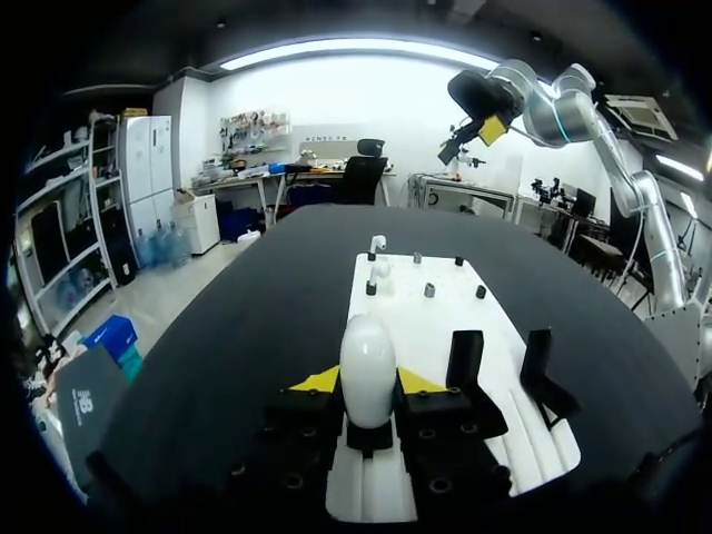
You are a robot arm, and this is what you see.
Q: Compared with the flat white board @ x=445, y=317, is the white oval earbud case @ x=367, y=361 closer to the camera?
A: yes
Q: Would you say point x=273, y=221 or point x=520, y=391 is farther from the camera?
A: point x=273, y=221
Q: How far does the white oval earbud case @ x=367, y=361 sit from the flat white board @ x=445, y=317 in mm?
A: about 134 millimeters
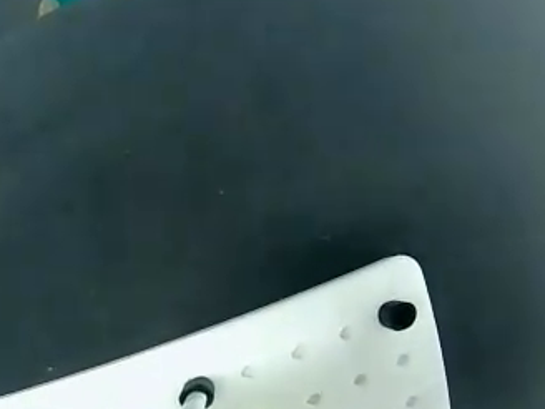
Q: Would you say point x=83, y=321 or point x=457, y=296 is farther from the camera?
A: point x=457, y=296
Q: How far does point x=83, y=321 sit from the white board @ x=338, y=359 in mm?
A: about 104 millimeters
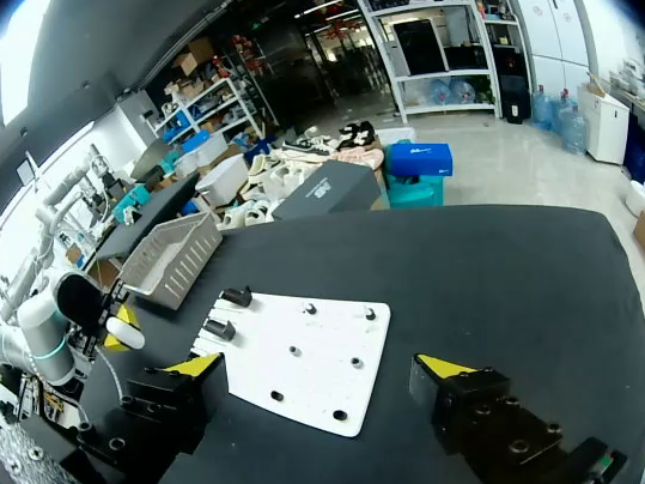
Q: Would you say the stands @ x=220, y=327 or the basket @ x=177, y=258 is farther from the camera?
A: the basket
Q: How far does the stands @ x=220, y=327 sit from the basket @ x=177, y=258 in mm?
A: about 229 millimeters
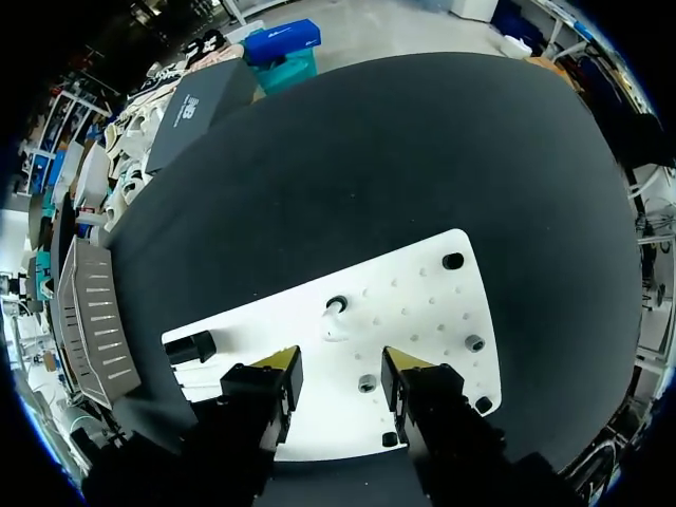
Q: Would you say point x=175, y=176 or the board @ x=423, y=306 is farther from the camera?
A: point x=175, y=176
Q: How far does point x=175, y=176 sit from the board @ x=423, y=306 in mm?
A: about 275 millimeters
